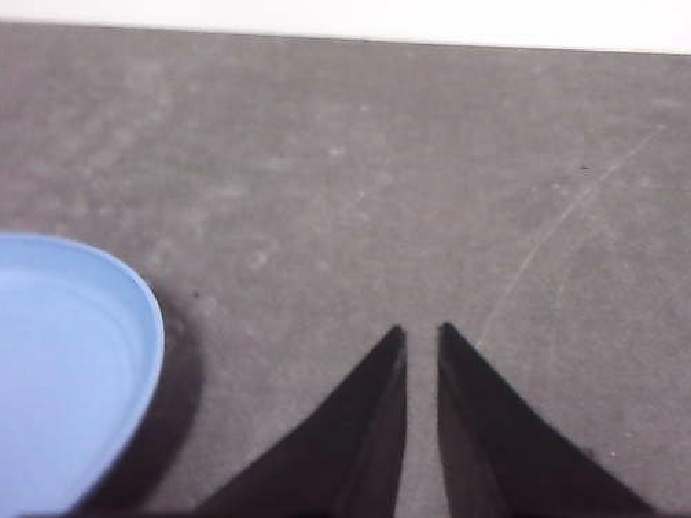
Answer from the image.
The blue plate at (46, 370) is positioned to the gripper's left.
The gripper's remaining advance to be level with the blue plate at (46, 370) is 12.4 cm.
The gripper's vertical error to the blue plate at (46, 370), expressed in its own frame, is 9.8 cm down.
